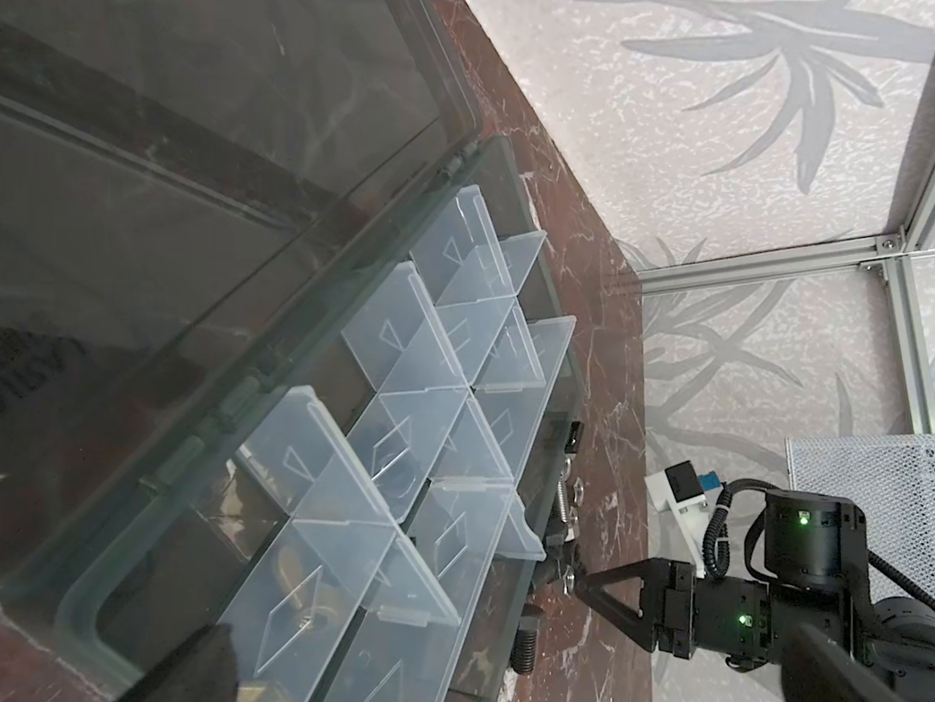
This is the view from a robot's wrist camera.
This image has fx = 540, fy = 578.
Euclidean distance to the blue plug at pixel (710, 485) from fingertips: 43.3 centimeters
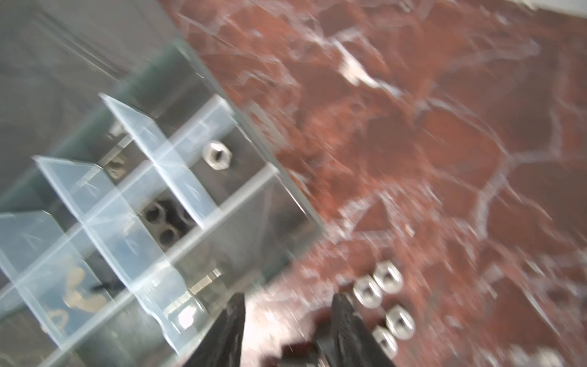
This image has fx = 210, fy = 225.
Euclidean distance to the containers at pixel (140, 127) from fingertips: 17.9 centimeters
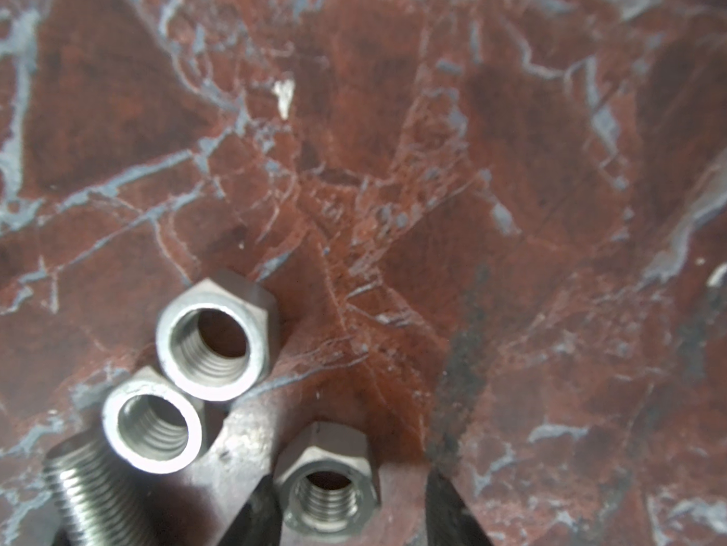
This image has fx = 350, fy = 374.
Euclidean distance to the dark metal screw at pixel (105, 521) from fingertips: 5.9 centimeters
